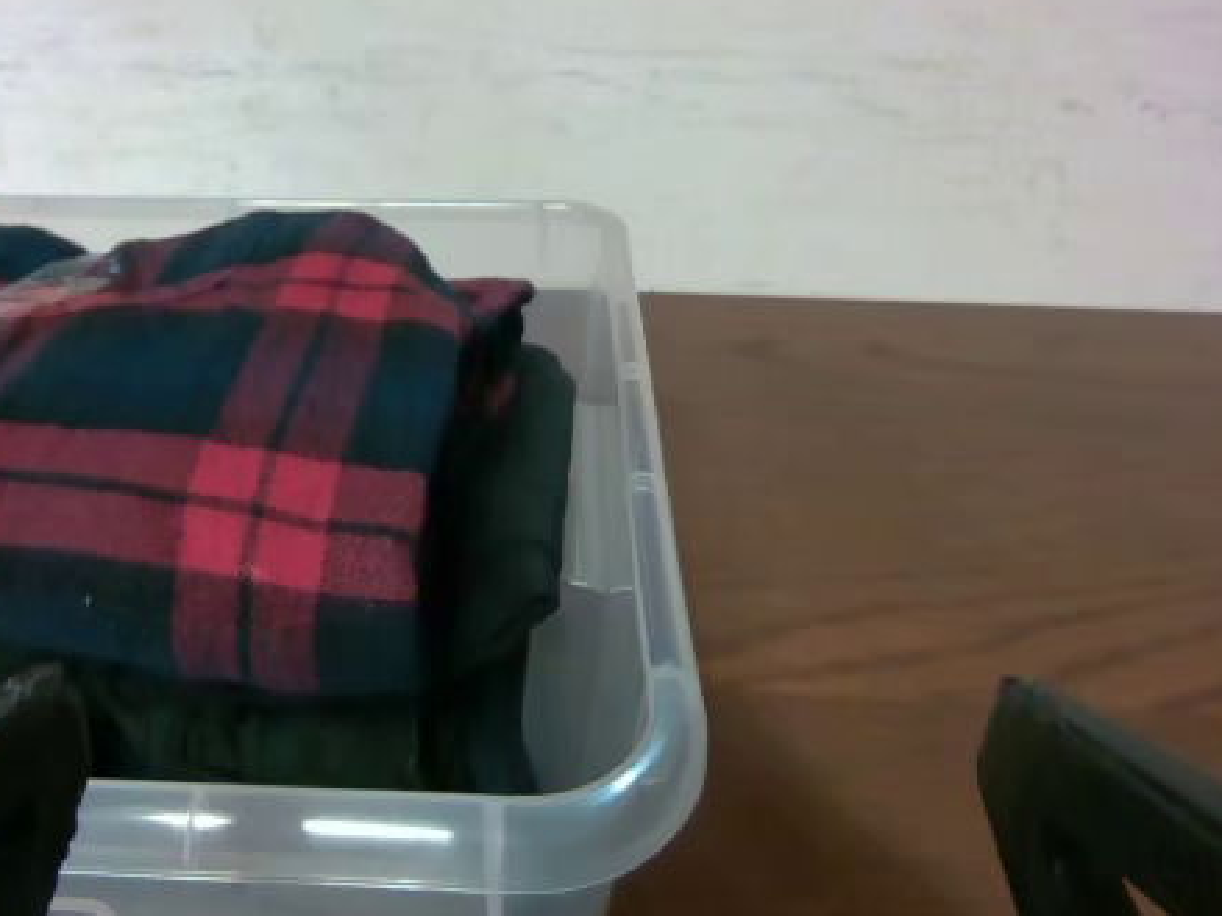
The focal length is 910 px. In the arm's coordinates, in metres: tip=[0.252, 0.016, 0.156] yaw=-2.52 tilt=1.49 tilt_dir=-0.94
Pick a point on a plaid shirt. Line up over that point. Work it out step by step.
Plaid shirt: pixel (93, 460)
Spot straight below the gripper: below the picture
Gap right in the picture ≈ -0.092 m
Gap up in the picture ≈ 0.088 m
Picture right, in the arm's axes = (cos(yaw), sin(yaw)) = (cos(-2.52), sin(-2.52)) = (-0.813, -0.582)
Picture up, in the arm's axes = (-sin(yaw), cos(yaw)) = (0.582, -0.813)
Move = gap right * picture right + gap up * picture up = -0.092 * (-0.813, -0.582) + 0.088 * (0.582, -0.813) = (0.126, -0.018) m
New position = tip + move = (0.252, 0.016) + (0.126, -0.018) = (0.378, -0.002) m
Distance to move = sqrt(0.126^2 + (-0.018)^2) = 0.127 m
Already lined up (within 0.02 m)? 0.127 >= 0.02, so no
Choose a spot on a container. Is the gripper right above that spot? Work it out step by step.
Container: pixel (193, 847)
Spot straight below the gripper: below the picture
Gap right in the picture ≈ -0.051 m
Gap up in the picture ≈ 0.015 m
Picture right, in the arm's axes = (cos(yaw), sin(yaw)) = (cos(-2.52), sin(-2.52)) = (-0.813, -0.582)
Picture up, in the arm's axes = (-sin(yaw), cos(yaw)) = (0.582, -0.813)
Move = gap right * picture right + gap up * picture up = -0.051 * (-0.813, -0.582) + 0.015 * (0.582, -0.813) = (0.050, 0.017) m
New position = tip + move = (0.252, 0.016) + (0.050, 0.017) = (0.302, 0.033) m
Distance to move = sqrt(0.050^2 + 0.017^2) = 0.053 m
Lined up (within 0.02 m)? 0.053 >= 0.02, so no
